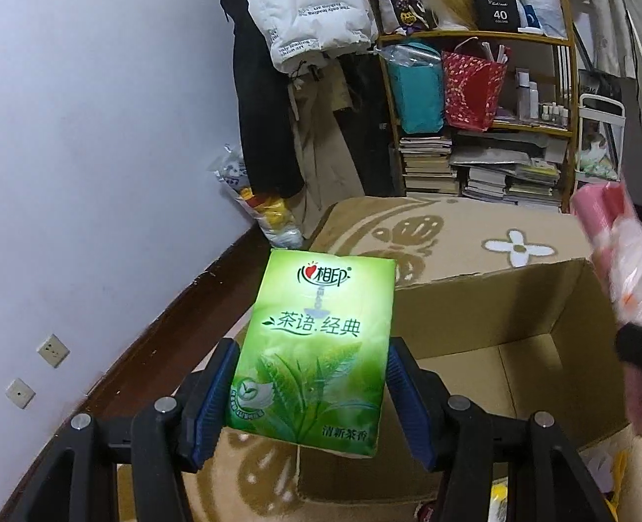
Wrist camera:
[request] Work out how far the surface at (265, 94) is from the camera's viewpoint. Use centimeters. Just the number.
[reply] 85.9
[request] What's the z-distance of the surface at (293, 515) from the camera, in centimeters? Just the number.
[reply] 19.1
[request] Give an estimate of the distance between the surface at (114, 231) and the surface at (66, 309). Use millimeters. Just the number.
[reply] 295
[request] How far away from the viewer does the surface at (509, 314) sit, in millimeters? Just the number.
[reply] 236
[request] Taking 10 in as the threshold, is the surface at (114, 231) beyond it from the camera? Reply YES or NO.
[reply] YES
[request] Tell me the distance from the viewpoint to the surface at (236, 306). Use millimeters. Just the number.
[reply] 1124
